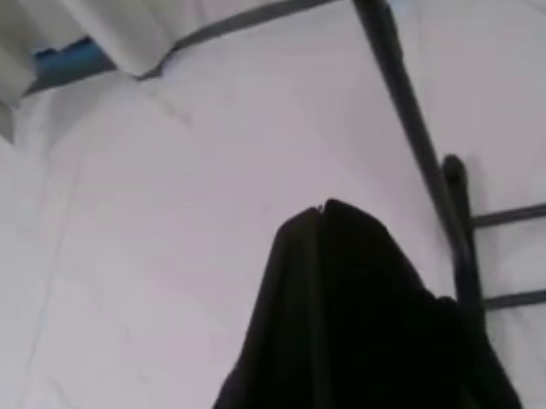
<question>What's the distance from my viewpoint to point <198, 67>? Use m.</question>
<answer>1.493 m.</answer>
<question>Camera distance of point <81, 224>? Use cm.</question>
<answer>137.5 cm.</answer>
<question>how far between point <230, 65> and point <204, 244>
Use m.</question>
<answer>0.447 m.</answer>
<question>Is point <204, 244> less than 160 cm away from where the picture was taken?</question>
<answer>Yes.</answer>
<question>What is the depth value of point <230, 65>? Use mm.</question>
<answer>1452 mm.</answer>
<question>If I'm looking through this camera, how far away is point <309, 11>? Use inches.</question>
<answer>56.8 in.</answer>
